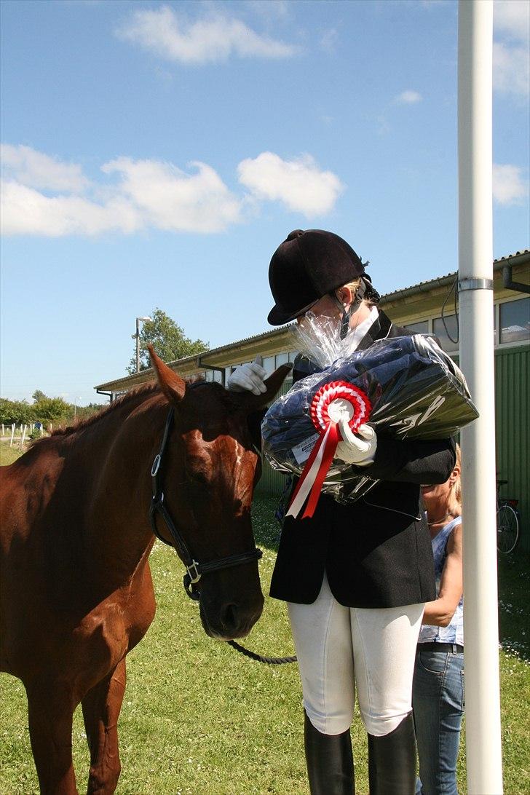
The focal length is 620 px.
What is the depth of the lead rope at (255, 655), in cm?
267.3
